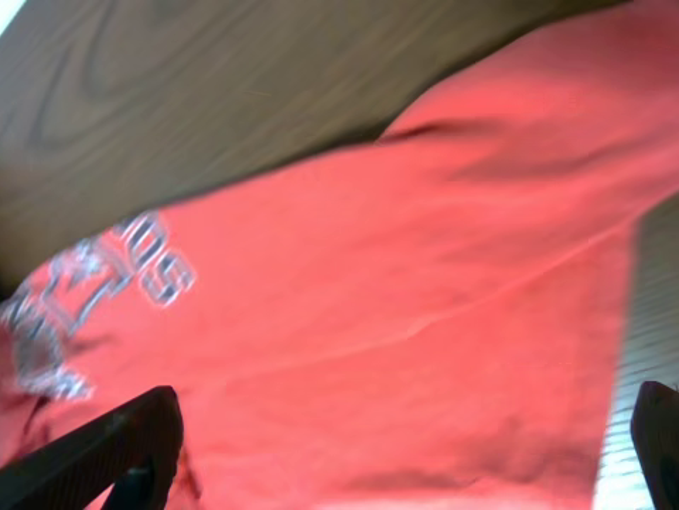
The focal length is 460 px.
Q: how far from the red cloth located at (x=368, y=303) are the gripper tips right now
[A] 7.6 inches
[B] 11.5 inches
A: [A]
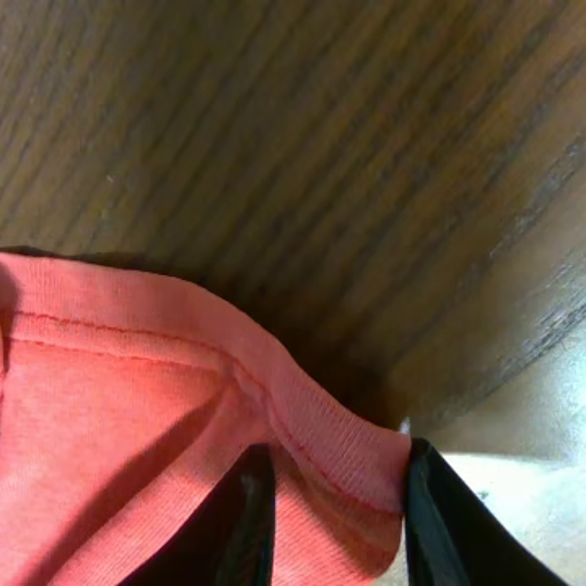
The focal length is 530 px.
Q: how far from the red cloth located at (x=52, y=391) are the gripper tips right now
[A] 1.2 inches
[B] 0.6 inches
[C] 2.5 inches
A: [C]
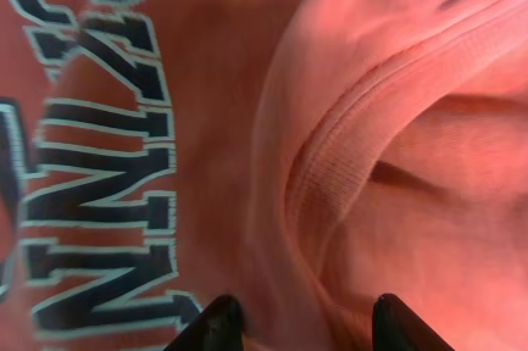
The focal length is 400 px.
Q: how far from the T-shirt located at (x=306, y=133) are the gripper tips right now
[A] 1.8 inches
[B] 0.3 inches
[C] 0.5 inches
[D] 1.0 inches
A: [A]
